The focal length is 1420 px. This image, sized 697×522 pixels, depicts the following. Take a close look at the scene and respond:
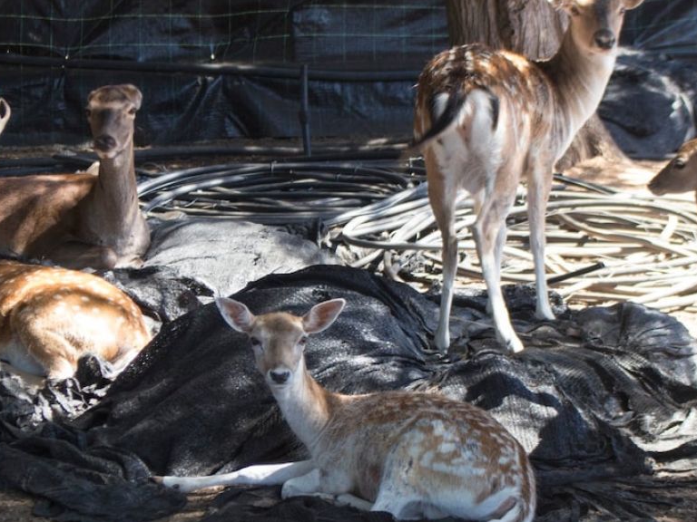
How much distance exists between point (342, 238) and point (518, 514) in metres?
3.48

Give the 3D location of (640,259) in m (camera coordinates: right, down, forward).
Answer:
(1.59, -0.01, 7.74)

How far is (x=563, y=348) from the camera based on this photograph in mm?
5945

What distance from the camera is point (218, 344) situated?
18.2 ft

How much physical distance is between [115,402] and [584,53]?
310 cm

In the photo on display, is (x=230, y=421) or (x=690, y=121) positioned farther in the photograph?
(x=690, y=121)

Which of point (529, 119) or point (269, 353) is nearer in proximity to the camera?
point (269, 353)

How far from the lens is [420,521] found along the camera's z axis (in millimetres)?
4429

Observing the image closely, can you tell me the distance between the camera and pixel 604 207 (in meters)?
8.39

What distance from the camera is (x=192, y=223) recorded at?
757cm

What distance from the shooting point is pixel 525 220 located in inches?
333

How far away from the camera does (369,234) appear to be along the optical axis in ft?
25.6

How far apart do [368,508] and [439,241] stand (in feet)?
10.9

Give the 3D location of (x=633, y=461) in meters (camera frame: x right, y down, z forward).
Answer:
(1.01, 0.71, 5.04)

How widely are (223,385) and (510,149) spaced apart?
1944 millimetres

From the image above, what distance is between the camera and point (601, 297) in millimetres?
7394

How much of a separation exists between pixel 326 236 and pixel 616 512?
346 cm

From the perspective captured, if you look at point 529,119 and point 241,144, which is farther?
point 241,144

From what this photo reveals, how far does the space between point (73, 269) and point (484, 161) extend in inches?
90.9

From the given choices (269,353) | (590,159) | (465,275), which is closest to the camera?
(269,353)

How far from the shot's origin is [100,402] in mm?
5590

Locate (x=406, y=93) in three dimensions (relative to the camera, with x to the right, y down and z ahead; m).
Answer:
(0.48, -1.38, 11.73)

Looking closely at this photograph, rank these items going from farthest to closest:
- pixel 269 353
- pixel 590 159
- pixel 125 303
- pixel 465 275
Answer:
pixel 590 159 > pixel 465 275 > pixel 125 303 > pixel 269 353
